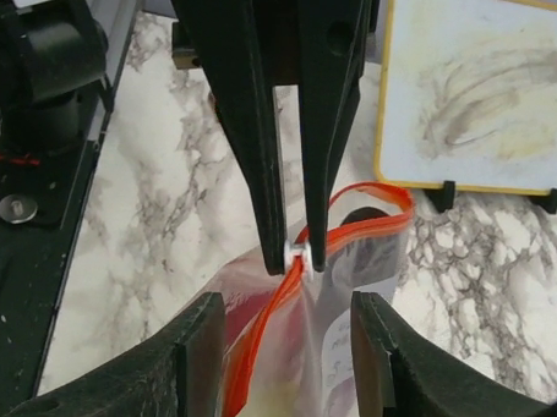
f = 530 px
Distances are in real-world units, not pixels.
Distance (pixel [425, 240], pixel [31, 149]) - 38.8 cm
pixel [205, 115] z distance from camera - 58.8 cm
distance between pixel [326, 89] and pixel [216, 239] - 34.6 cm
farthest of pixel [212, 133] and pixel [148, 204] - pixel [212, 133]
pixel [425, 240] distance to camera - 54.9 cm
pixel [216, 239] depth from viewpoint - 49.1 cm
